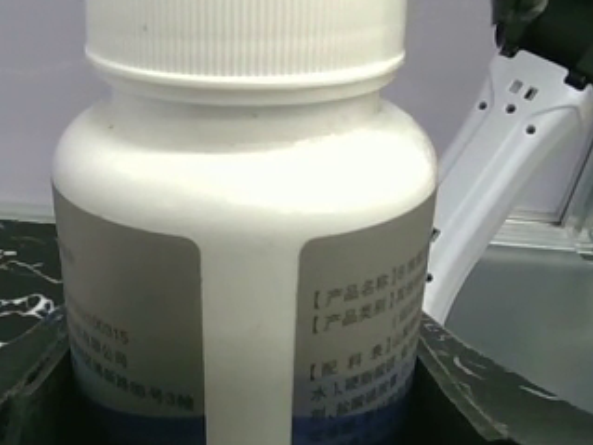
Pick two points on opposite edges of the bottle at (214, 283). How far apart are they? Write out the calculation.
Actual span ≈ 4.5 cm
Edge pixels: (64, 283), (424, 283)
Span in pixels = 424 − 64 = 360 px
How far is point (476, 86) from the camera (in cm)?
70.6
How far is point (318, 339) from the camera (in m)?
0.082
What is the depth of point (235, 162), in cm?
7.7
